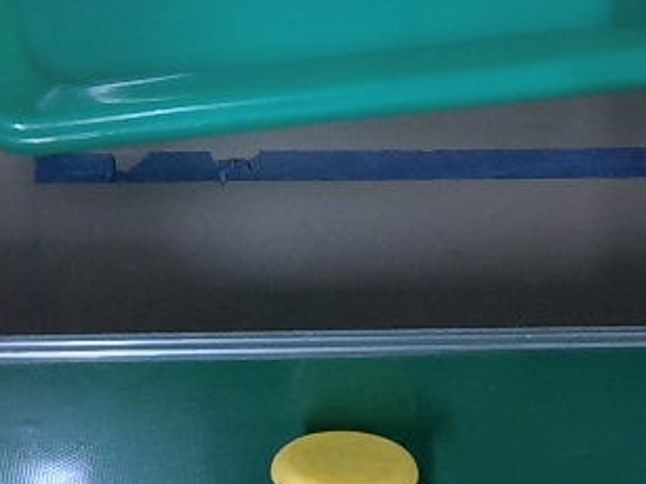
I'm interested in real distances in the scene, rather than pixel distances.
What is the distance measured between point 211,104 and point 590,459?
15.6cm

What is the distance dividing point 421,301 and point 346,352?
7.3 cm

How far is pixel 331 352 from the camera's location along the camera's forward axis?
0.891ft

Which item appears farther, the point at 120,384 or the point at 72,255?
the point at 72,255

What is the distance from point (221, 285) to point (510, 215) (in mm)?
101

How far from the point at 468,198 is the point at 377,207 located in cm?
3.1

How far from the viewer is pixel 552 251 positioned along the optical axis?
0.330 meters

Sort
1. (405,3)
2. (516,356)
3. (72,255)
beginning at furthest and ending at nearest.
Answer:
(72,255) → (405,3) → (516,356)

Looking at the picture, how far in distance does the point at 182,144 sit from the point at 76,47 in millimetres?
44

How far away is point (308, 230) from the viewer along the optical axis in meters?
0.336

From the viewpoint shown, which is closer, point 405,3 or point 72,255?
point 405,3

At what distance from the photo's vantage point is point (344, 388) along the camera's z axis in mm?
273

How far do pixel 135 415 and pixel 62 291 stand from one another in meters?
0.083

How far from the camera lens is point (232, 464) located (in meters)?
0.279

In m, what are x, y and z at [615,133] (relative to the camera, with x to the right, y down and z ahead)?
(0.097, -0.036, 0.323)

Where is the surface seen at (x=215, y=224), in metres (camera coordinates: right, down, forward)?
(-0.036, -0.006, 0.339)

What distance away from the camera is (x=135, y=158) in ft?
1.106

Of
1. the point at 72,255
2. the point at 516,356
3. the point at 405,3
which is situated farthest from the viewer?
the point at 72,255

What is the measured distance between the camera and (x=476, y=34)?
1.051ft

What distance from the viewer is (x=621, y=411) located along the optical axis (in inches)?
10.49

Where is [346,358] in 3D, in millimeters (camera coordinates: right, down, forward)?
(6, 32, 271)

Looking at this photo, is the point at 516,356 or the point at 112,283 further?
the point at 112,283

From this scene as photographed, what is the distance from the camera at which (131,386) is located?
0.911 ft
